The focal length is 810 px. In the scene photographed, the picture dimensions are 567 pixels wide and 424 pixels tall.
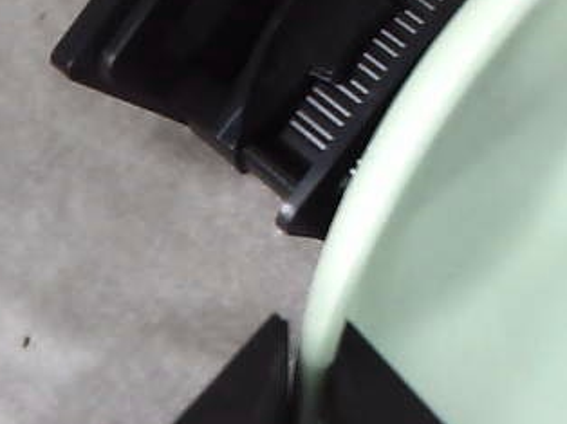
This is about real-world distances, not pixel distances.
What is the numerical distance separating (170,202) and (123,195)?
0.063ft

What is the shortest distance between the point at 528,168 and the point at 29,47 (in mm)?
236

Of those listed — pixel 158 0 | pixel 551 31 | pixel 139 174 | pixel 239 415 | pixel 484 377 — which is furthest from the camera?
pixel 139 174

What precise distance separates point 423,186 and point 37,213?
0.22m

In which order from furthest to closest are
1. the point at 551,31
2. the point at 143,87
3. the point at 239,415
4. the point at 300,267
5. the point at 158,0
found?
the point at 300,267, the point at 143,87, the point at 158,0, the point at 551,31, the point at 239,415

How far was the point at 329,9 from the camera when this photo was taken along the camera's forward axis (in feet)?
0.84

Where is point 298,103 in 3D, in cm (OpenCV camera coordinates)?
(0.5, -3.6, 26.7)

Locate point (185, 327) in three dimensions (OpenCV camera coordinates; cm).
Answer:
(-3.5, 4.1, 29.2)

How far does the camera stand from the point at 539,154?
13.3 cm

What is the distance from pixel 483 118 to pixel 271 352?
4.8 cm

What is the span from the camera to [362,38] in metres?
0.26

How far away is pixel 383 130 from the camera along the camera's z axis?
0.10m

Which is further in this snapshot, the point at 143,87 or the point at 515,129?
the point at 143,87

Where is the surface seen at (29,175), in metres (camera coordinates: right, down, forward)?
(-0.097, -0.014, 0.313)

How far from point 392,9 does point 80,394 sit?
0.18m

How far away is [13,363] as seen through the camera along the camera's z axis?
31.2cm

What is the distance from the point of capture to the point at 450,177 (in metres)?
0.13

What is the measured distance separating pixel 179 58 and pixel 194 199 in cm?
6.9

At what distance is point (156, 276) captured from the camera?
0.30m

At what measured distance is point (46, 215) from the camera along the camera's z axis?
0.31 metres

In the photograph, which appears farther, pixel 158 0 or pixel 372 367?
pixel 158 0

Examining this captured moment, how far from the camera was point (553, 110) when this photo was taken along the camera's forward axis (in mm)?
129

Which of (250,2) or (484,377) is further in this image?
(250,2)
